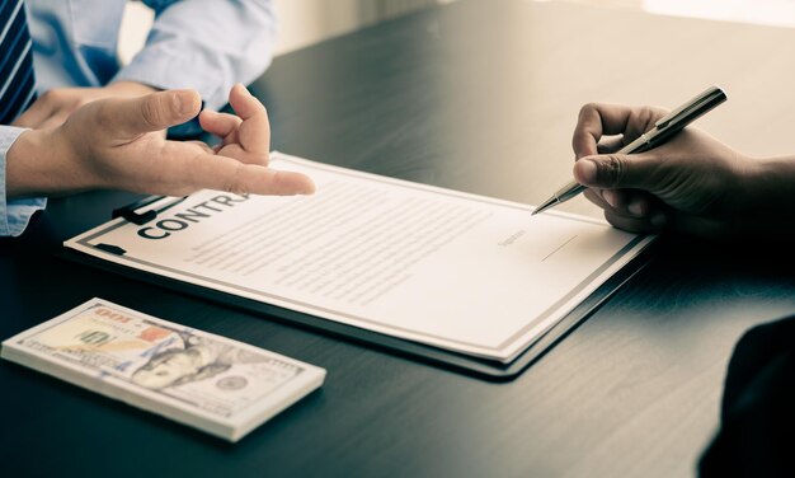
Operator: Depth-wise, the black clipboard clip at pixel (146,215) or the clipboard: which comes first?
Robot: clipboard
Operator: Where along the depth axis is the contract document, counting from the camera in mm?
Robot: 830
Operator: How far away does the metal pen at pixel (652,137) sit from the point where this was shot in mm?
Robot: 856
Operator: Tell me how far into the scene the spot at pixel (525,195) sits, measured from the camera. [mm]
Robot: 912
Operator: I need the depth offset of the pen clip at pixel (694,107) relative to the spot at pixel (120,388), please. [mm]
Robot: 143
